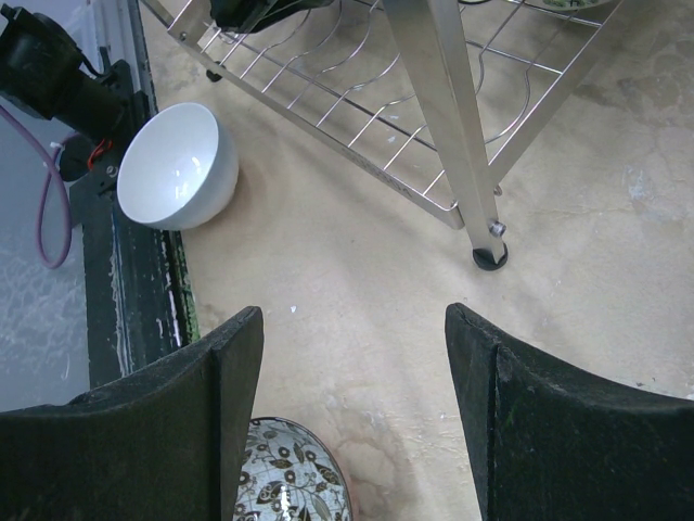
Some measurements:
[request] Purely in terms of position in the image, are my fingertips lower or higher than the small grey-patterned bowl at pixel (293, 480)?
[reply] higher
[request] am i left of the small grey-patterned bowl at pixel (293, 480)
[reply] nope
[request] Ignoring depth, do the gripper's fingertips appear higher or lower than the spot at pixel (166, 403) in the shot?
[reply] higher
